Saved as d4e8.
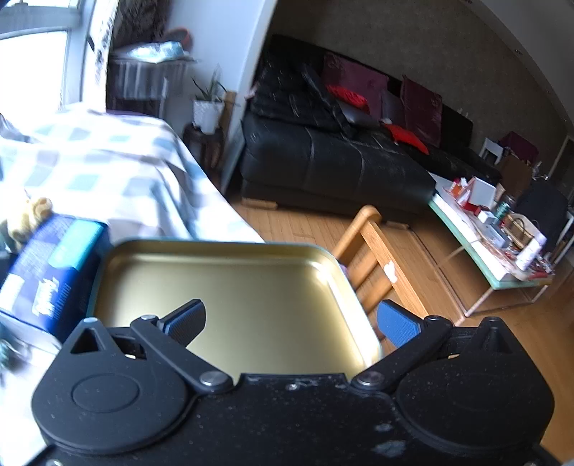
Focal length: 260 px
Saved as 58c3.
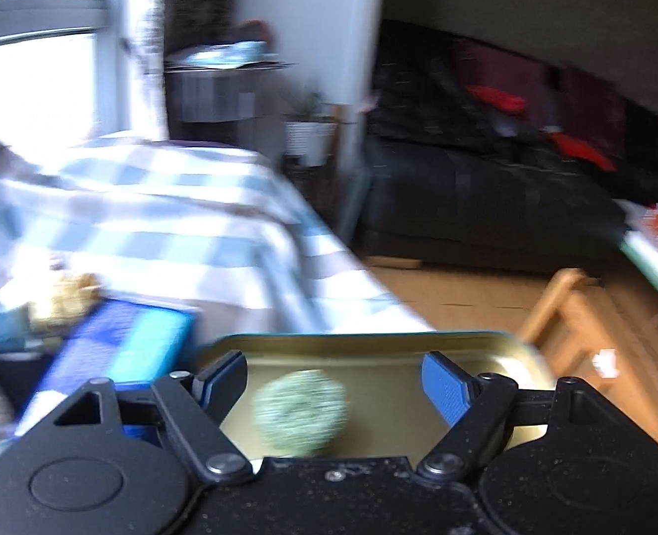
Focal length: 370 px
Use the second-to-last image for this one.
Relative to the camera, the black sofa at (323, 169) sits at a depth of 1061 mm.
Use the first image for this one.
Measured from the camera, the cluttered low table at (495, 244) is 945 mm away.
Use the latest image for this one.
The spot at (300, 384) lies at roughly 245 mm from the camera.
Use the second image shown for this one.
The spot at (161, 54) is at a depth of 773 mm.
